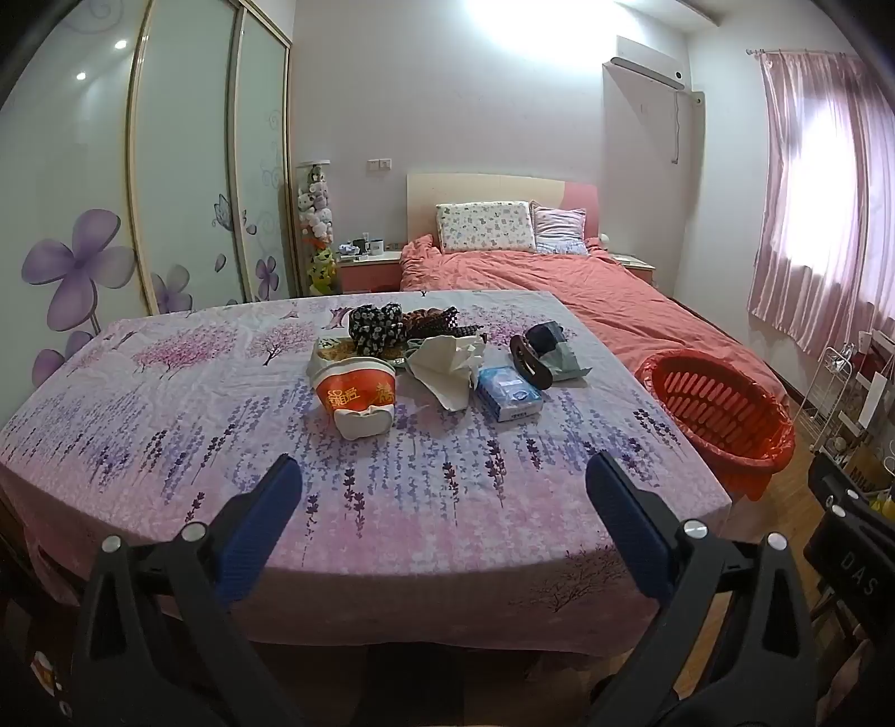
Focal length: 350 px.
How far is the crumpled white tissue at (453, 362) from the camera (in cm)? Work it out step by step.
Physical size: about 6.8 cm
Edges: (430, 338), (473, 384)
Apparent size = sqrt((473 - 430)^2 + (384 - 338)^2) = 63 px
Distance from the camera = focal length * physical size / apparent size = 350 * 6.8 / 63 = 37.8 cm
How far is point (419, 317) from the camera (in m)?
0.48
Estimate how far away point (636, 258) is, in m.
2.62
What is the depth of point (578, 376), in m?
0.42
